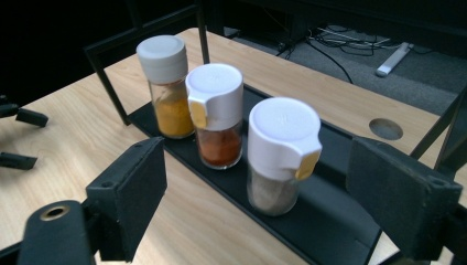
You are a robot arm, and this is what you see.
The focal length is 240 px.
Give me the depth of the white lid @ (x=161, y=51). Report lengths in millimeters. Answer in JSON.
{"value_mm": 273}
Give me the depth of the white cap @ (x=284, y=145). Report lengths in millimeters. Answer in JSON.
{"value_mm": 183}
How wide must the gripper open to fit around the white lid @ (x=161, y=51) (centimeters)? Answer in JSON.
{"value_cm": 5.2}
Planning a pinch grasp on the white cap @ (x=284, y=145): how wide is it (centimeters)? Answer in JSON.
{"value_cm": 5.7}
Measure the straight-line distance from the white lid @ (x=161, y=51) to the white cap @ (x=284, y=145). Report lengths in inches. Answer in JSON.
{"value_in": 7.2}
